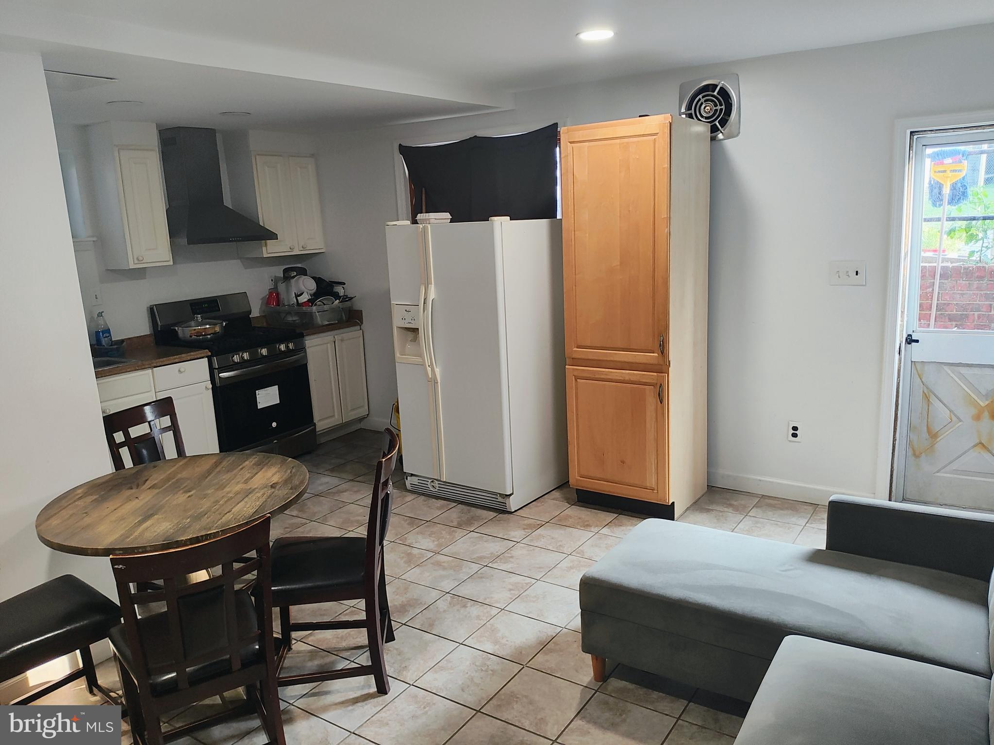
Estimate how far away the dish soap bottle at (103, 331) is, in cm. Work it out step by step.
Edges: (99, 310), (105, 347)
Actual span ≈ 24.7 cm
Span in pixels = √((105 − 99)² + (347 − 310)²) = 37 px
Focal length ≈ 720 px
Depth = focal length × actual span / span in pixels = 720 × 24.7 / 37 = 480.6 cm
